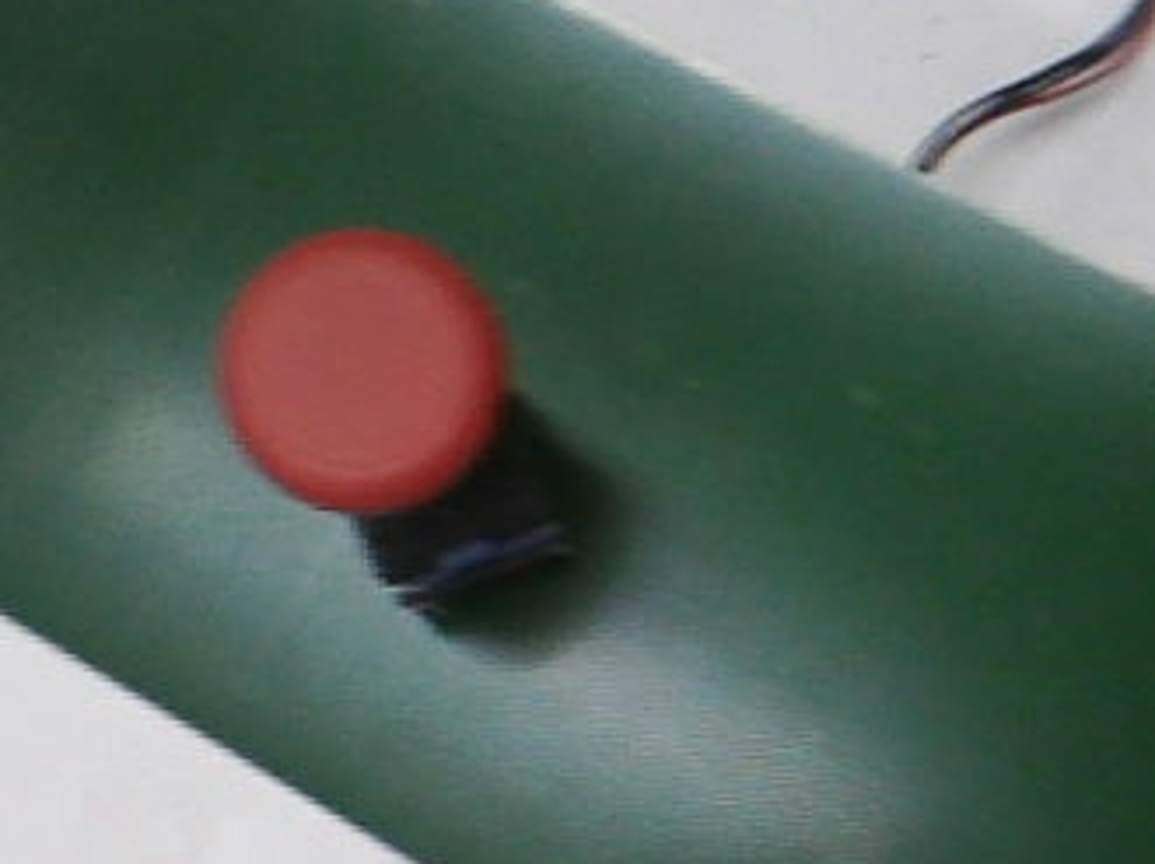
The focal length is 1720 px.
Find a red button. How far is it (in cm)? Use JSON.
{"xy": [358, 365], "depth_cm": 20.4}
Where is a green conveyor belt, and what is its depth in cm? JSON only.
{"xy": [1013, 617], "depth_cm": 28.1}
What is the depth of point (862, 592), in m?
0.284
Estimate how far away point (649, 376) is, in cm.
29.3
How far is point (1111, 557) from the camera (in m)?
0.281
